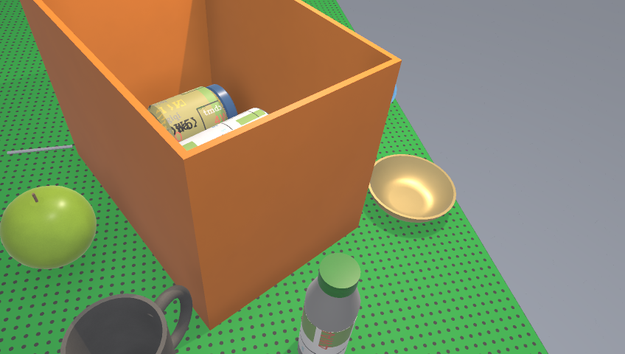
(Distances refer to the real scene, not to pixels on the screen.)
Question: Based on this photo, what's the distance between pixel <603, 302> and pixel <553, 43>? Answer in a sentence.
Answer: A string stretched from pixel <603, 302> to pixel <553, 43> would measure 1702 mm.

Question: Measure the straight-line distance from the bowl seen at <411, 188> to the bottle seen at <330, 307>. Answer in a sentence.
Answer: The bowl seen at <411, 188> and the bottle seen at <330, 307> sit about 276 mm from each other.

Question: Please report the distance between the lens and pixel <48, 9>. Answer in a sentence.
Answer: Relative to the camera, pixel <48, 9> sits at a depth of 371 mm.

